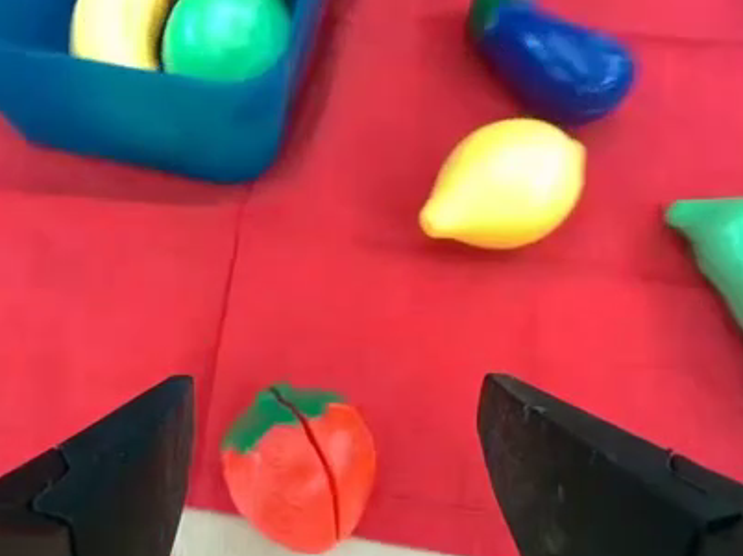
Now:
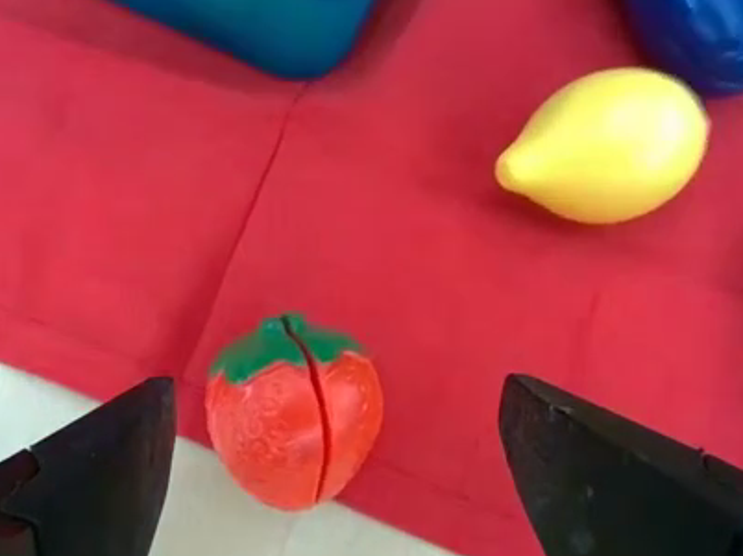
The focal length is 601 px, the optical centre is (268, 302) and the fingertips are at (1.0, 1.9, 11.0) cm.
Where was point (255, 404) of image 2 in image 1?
[265, 465]
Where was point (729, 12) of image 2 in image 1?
[574, 57]
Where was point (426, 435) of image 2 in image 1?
[418, 460]
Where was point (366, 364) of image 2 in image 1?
[351, 411]
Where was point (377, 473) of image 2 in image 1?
[384, 503]
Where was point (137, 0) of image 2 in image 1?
[97, 150]
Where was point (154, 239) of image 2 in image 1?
[149, 345]
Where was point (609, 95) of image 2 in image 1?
[495, 144]
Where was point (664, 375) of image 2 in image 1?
[606, 358]
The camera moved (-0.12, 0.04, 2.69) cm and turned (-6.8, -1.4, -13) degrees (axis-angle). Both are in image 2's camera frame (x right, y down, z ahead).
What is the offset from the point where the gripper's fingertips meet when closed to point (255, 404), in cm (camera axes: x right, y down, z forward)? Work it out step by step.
In image 1: (265, 465)
Lens distortion: small
Corrected for the turn = (265, 465) rotated by (6.8, 1.4, 13) degrees = (252, 388)
Parallax in y = 388 − 404 = -16 px
Pixels from centre = 388 − 302 = 86 px
Depth = (focal length × move down − pixels from centre × move ahead) ÷ parallax = (601 × 0.04 − 86 × 2.69) ÷ (-16) = (24.04 − 231.34) ÷ (-16) = -207.3 ÷ (-16) = 13.0 cm
Right of the camera = (x − centre x) × depth ÷ focal length = (255 − 268) × 13.0 ÷ 601 = -0.3 cm
Down from the camera = (y − centre y) × depth ÷ focal length = (404 − 302) × 13.0 ÷ 601 = 2.2 cm
Offset = (right, down, depth) − fingertips = (-0.3, 2.2, 13.0) − (1.0, 1.9, 11.0) = (-1.3, 0.3, 2.0) cm
Between the fingers? no
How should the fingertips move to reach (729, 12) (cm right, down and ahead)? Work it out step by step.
In image 1: (574, 57)
Lens distortion: small
Corrected for the turn = (574, 57) rotated by (6.8, 1.4, 13) degrees = (668, 50)
Parallax in x = 668 − 729 = -61 px
Pixels from centre = 668 − 268 = 400 px
Depth = (focal length × move right − pixels from centre × move ahead) ÷ parallax = (601 × (-0.12) − 400 × 2.69) ÷ (-61) = (-72.12 − 1076) ÷ (-61) = -1148.12 ÷ (-61) = 18.8 cm
Right of the camera ≈ 14.6 cm
Down from the camera ≈ -9.3 cm
Offset = (right, down, depth) − fingertips = (14.6, -9.3, 18.8) − (1.0, 1.9, 11.0) = (13.6, -11.2, 7.8) cm
Between the fingers? no
